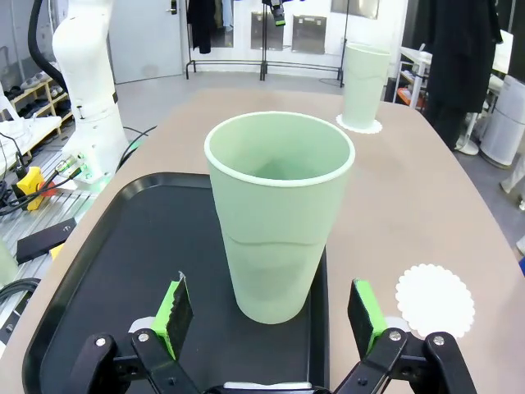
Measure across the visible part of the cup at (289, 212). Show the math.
Physical size ≈ 7.2 cm
Edge pixels: (220, 226), (340, 202)
Apparent size = √((340 - 220)² + (226 - 202)²) = 122 px
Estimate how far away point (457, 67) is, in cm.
143.5
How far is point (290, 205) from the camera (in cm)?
14.3
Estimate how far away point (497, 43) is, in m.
1.253
